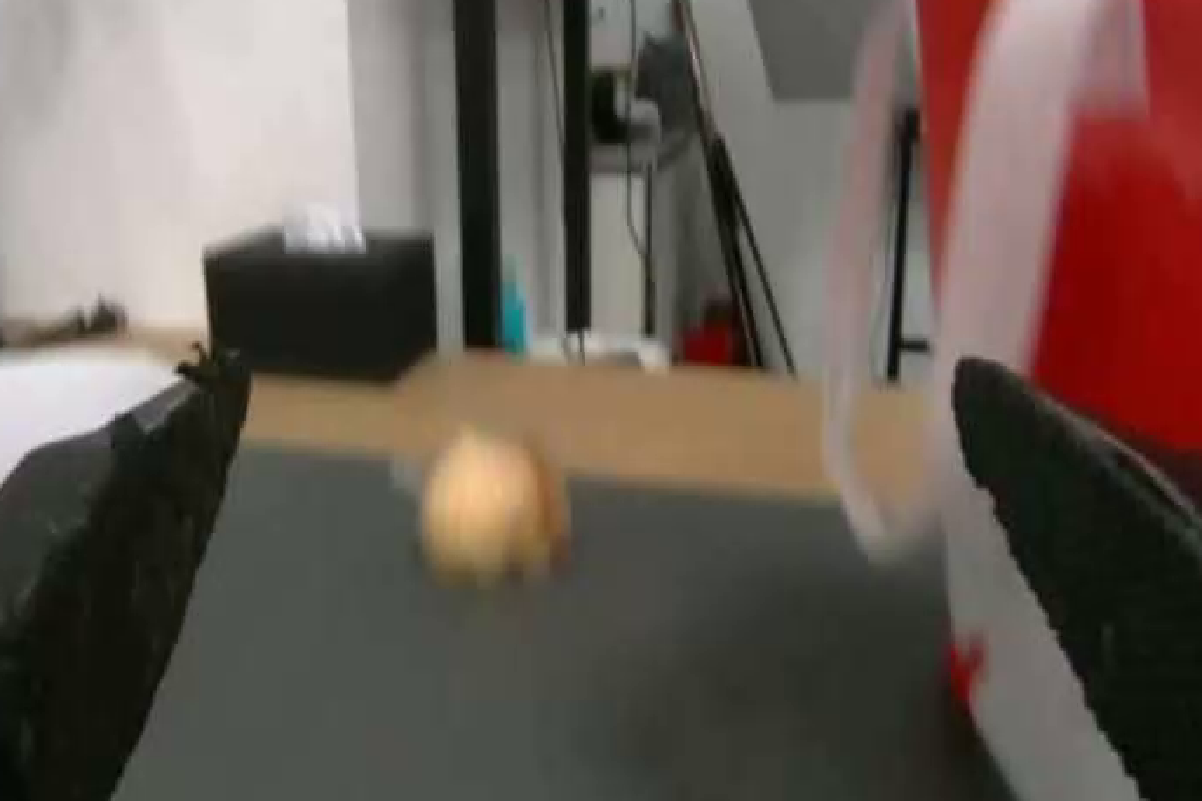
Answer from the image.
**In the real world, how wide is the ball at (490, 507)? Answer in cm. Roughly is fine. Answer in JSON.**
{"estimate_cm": 9}

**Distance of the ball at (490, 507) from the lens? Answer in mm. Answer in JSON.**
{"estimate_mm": 491}

